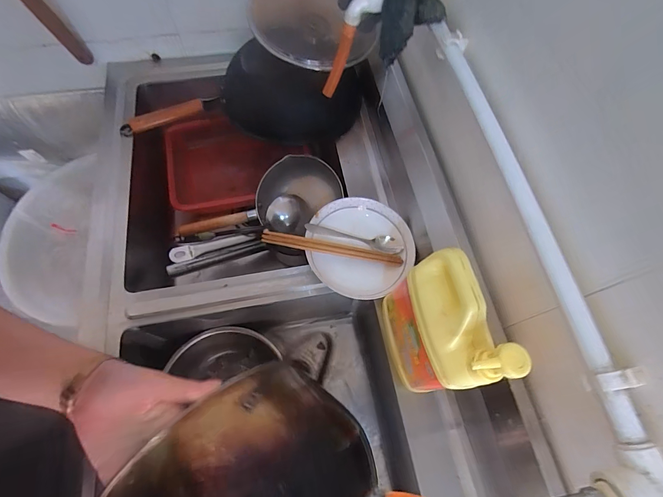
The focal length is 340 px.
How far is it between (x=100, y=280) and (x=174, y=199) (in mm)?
311

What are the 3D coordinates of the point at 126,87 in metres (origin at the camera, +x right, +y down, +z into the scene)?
(-0.474, -0.372, 0.780)

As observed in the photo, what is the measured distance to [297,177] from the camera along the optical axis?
0.72m

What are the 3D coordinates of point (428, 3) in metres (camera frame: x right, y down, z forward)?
(0.126, -0.319, 0.440)

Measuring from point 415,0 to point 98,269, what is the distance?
0.94 m

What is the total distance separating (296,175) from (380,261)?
278mm

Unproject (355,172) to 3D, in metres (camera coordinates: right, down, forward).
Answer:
(0.059, -0.187, 0.831)

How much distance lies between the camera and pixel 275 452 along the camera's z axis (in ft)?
0.86

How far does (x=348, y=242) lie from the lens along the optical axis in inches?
23.00

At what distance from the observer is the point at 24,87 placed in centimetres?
76.8

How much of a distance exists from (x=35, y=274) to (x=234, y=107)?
69.9 centimetres

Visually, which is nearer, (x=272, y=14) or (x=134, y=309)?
(x=134, y=309)

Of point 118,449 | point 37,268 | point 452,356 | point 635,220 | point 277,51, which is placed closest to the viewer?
point 118,449

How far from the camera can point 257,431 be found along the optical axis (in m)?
0.27

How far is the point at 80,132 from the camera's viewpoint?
0.89 m

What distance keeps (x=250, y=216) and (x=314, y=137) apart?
8.60 inches

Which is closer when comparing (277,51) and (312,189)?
(277,51)

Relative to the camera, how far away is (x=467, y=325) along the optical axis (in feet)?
1.15

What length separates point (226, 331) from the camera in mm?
664

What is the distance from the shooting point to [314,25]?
2.259ft

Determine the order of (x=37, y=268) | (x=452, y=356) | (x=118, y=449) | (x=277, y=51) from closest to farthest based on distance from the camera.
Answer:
1. (x=118, y=449)
2. (x=452, y=356)
3. (x=277, y=51)
4. (x=37, y=268)

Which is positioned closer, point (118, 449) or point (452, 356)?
point (118, 449)

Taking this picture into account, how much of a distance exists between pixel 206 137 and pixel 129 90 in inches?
7.47
